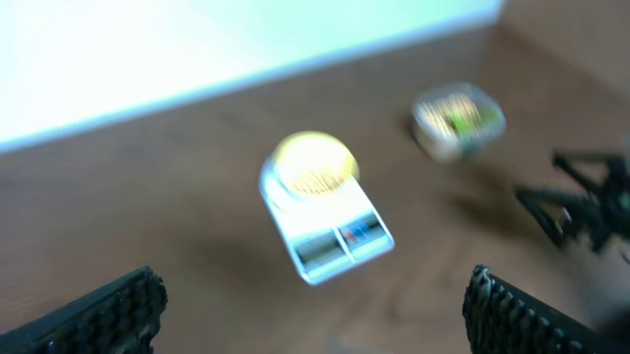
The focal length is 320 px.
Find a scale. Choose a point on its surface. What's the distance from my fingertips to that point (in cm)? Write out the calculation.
Where the fingertips would meet: at (314, 290), depth ≈ 9.5 cm
Scale: at (336, 235), depth ≈ 48.5 cm
Ahead = object depth - fingertip depth = 48.5 - 9.5 = 39.0 cm
Right of the fingertips ≈ 2.9 cm
Down from the fingertips ≈ 5.5 cm
Distance = √(ahead² + right² + down²) = √(39.0² + 2.9² + 5.5²) = 39.5 cm
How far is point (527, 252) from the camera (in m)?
0.50
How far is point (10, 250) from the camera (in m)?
0.47
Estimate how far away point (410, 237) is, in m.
0.51
